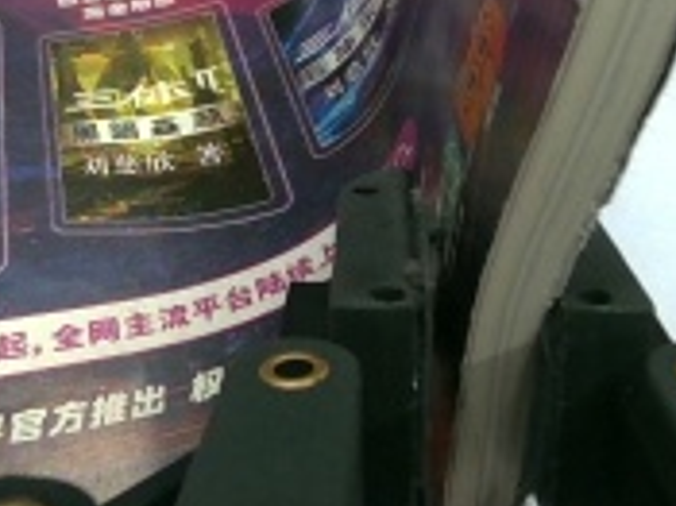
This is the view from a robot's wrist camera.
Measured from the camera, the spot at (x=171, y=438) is 115 mm away.
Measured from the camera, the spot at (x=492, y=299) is 76 mm away.
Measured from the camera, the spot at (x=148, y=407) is 120 mm away.
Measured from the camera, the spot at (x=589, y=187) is 69 mm away.
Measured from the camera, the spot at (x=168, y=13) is 182 mm away.
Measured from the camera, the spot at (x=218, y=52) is 175 mm away.
